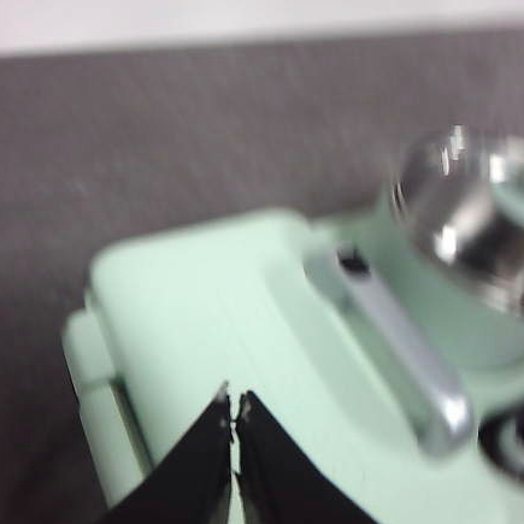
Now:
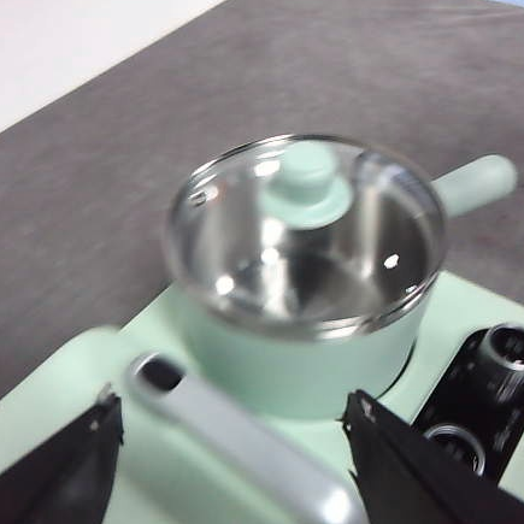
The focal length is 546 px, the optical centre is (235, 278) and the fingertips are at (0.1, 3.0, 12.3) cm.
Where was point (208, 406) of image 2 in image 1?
[384, 305]
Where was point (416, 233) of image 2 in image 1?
out of view
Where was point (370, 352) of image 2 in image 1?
[509, 334]
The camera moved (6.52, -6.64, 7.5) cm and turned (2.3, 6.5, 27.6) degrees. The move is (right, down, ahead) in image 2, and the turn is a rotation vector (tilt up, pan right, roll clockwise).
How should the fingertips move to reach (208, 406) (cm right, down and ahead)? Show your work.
Match in image 1: (384, 305)
Lens distortion: small
With the camera's turn undone = (384, 305) rotated by (-2.3, -6.5, -27.6) degrees = (322, 269)
Disparity in y = 269 - 406 = -137 px
Pixels from centre = 269 - 278 = -9 px
Depth = (focal length * move down - pixels from centre * move ahead) / disparity = (546 * (-6.64) - (-9) * 7.5) / (-137) = (-3625.44 - (-67.5)) / (-137) = -3557.94 / (-137) = 26.0 cm
Right of the camera = (x - centre x) * depth / focal length = (208 - 235) * 26.0 / 546 = -1.3 cm
Down from the camera = (y - centre y) * depth / focal length = (406 - 278) * 26.0 / 546 = 6.1 cm
Offset = (right, down, depth) - fingertips = (-1.3, 6.1, 26.0) - (0.1, 3.0, 12.3) = (-1.4, 3.1, 13.7) cm
Between the fingers? no
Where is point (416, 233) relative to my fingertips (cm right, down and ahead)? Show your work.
Match in image 1: out of view, so can't triangulate
Estimated depth ~ 32.1 cm
Right of the camera = (x - centre x) * depth / focal length = (416 - 235) * 32.1 / 546 = 10.6 cm
Down from the camera = (y - centre y) * depth / focal length = (233 - 278) * 32.1 / 546 = -2.6 cm
Offset = (right, down, depth) - fingertips = (10.6, -2.6, 32.1) - (0.1, 3.0, 12.3) = (10.5, -5.6, 19.8) cm
Between the fingers? no
